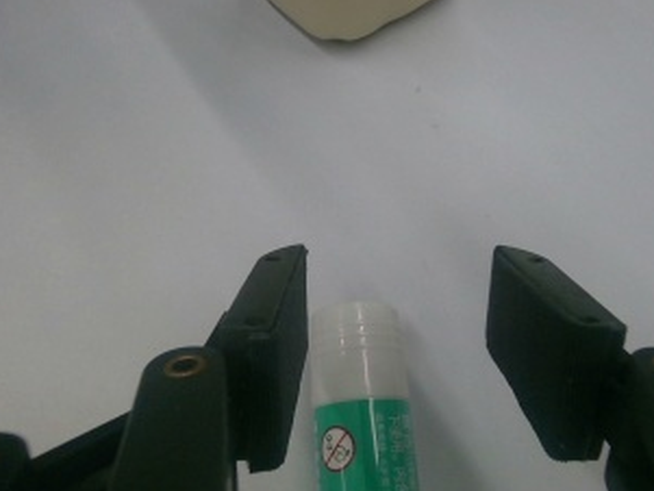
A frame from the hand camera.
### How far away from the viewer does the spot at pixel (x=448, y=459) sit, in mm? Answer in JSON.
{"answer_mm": 129}

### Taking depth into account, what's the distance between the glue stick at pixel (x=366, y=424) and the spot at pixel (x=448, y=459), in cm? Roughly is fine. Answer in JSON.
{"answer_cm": 3}

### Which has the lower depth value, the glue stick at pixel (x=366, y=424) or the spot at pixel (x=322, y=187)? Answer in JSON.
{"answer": "glue stick at pixel (x=366, y=424)"}

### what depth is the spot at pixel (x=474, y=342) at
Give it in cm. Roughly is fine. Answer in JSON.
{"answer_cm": 14}

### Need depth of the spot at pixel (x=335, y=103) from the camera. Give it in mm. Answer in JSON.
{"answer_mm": 194}

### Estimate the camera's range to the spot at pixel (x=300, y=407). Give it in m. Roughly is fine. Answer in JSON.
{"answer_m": 0.13}

